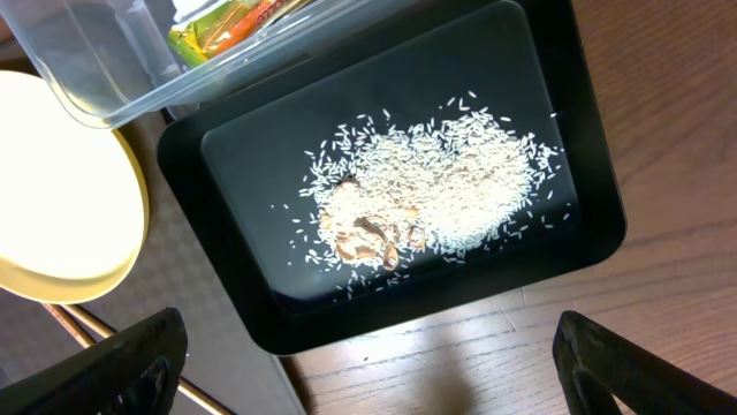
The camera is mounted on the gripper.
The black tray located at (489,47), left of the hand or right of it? right
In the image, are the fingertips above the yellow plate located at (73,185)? no
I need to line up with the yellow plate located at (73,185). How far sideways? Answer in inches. 9.5 inches left
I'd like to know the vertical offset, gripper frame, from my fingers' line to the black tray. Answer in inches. 2.5 inches up
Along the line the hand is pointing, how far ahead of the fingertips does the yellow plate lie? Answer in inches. approximately 8.2 inches
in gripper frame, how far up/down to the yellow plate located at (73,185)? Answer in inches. 1.5 inches down
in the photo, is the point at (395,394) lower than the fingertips yes
